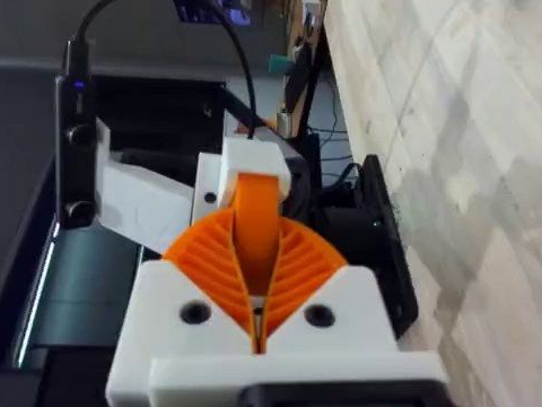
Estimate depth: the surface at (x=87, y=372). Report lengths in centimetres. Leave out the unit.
153

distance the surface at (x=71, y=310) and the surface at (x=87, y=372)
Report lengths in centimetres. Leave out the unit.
126

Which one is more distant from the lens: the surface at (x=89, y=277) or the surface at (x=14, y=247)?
surface at (x=89, y=277)

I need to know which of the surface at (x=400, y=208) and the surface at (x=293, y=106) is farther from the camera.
surface at (x=293, y=106)

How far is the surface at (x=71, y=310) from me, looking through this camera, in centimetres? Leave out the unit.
262

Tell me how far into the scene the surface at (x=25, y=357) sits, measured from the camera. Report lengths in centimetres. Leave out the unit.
225

